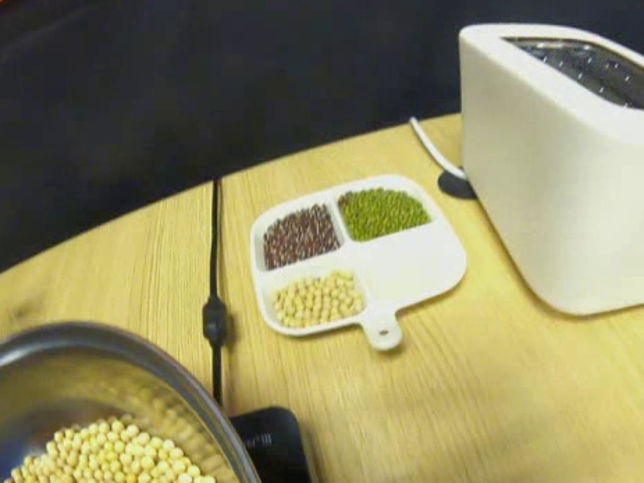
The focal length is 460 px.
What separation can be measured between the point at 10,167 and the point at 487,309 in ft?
2.062

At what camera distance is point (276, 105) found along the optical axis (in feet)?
1.749

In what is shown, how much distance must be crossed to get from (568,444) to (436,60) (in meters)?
0.488

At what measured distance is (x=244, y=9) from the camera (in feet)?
1.407

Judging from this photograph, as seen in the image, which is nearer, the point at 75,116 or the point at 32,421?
the point at 32,421

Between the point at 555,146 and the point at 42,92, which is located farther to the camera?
the point at 42,92

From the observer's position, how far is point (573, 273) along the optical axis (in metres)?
0.245

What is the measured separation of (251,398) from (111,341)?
0.445ft

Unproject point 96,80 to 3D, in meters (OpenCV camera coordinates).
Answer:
(-0.268, -0.235, 0.459)

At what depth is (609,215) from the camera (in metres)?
0.205

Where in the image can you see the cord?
(212,269)

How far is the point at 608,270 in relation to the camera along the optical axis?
0.765 feet

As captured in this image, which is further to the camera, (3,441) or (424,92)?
(424,92)

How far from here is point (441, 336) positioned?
0.289 meters

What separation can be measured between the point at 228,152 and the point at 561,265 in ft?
1.473

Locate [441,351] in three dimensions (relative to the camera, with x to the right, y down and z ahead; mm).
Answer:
(80, 81, 279)

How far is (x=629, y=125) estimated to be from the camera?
0.552 ft

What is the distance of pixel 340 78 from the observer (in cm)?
51.4

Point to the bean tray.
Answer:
(353, 255)

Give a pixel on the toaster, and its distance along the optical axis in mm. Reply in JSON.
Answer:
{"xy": [597, 164], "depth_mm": 189}
